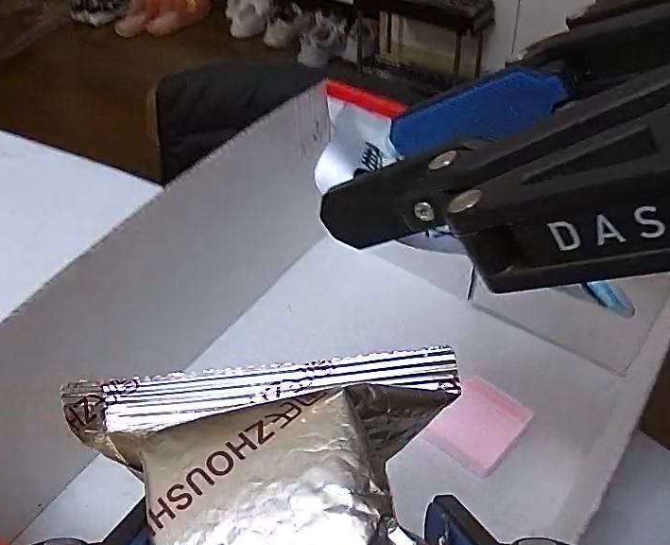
> How far away does the spot at (220, 295) sit from the point where this was shot?
Roughly 361mm.
> How far away does the spot at (380, 293) sit from the point where this was shot?
Roughly 396mm.
> How far away does the spot at (335, 537) sit from the point where this was shot?
Roughly 108mm.
> How far away does the spot at (46, 447) sit from the point where this was shot?
Roughly 288mm.
